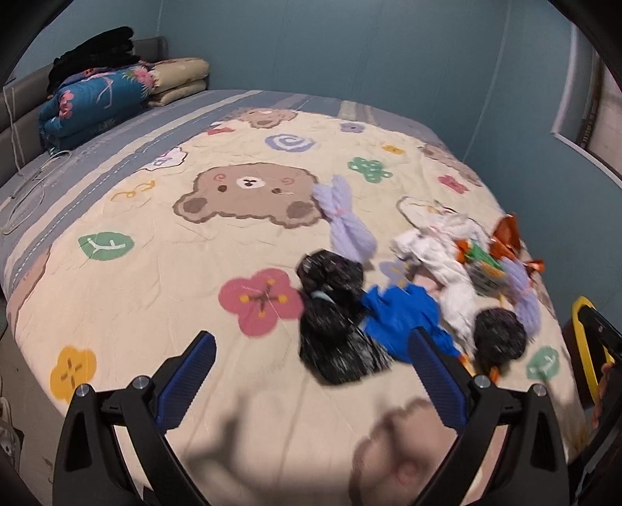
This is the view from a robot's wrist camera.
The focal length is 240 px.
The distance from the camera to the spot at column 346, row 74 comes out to 1227 mm.
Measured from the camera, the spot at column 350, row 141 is 547 mm away.
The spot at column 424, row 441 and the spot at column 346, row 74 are 1803 mm apart.
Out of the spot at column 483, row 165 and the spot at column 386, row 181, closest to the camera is the spot at column 386, row 181.
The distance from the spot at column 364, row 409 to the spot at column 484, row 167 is 1594 mm.
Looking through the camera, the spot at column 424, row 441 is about 138 mm away.
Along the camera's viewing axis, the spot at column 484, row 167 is 1117 mm out.
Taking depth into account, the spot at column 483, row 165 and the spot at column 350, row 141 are 1195 mm apart.
